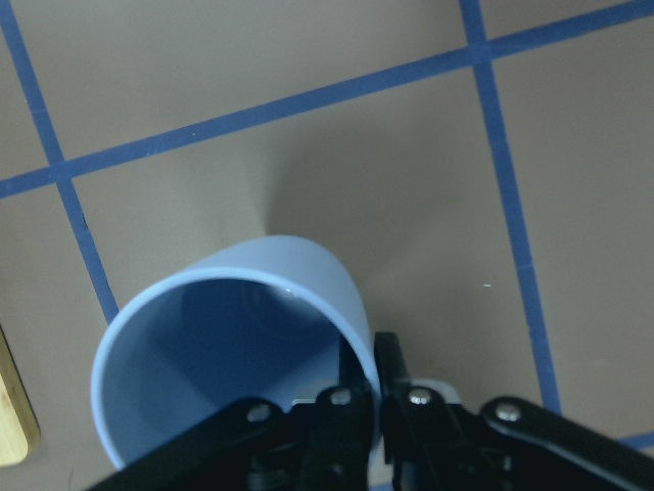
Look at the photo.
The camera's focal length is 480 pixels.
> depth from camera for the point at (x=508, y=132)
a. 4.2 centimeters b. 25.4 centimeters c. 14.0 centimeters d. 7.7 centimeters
b. 25.4 centimeters
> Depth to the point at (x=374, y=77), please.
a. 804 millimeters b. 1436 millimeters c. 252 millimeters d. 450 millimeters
c. 252 millimeters
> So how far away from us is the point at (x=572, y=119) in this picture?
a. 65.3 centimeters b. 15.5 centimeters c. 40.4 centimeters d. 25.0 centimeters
d. 25.0 centimeters
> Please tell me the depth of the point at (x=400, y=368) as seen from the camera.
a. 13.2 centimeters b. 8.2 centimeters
a. 13.2 centimeters
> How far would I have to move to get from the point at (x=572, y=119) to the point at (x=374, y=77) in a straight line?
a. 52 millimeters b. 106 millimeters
b. 106 millimeters
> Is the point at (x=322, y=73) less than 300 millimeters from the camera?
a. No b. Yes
b. Yes
